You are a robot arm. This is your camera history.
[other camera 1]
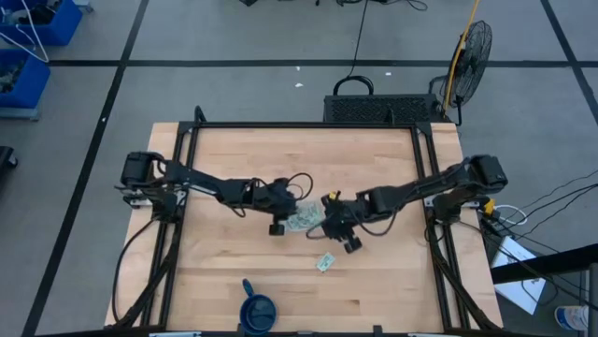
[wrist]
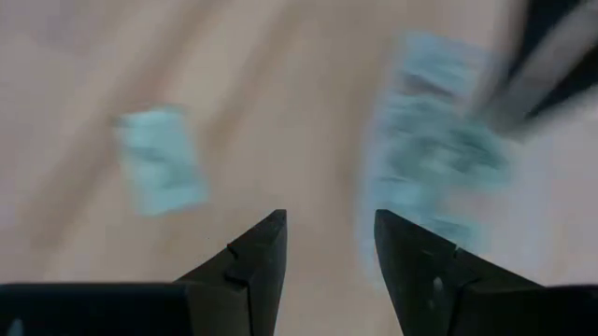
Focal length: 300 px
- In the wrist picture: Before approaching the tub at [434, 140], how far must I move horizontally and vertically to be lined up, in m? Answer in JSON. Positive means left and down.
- {"left_m": -0.085, "down_m": 0.000}
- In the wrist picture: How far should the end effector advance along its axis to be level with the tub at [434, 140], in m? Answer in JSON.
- {"estimate_m": 0.112}
